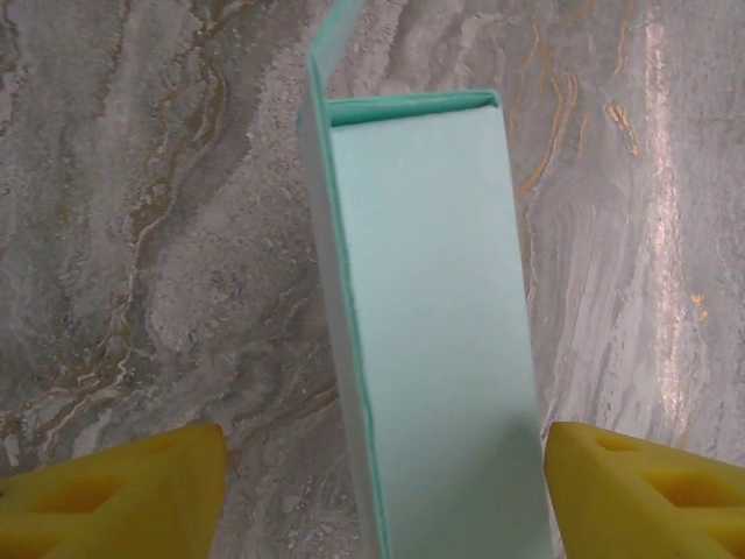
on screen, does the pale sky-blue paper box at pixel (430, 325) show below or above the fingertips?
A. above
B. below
A
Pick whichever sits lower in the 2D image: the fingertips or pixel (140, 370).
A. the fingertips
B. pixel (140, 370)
A
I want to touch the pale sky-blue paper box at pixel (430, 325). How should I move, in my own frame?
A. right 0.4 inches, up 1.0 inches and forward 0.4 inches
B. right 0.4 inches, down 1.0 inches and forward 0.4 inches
A
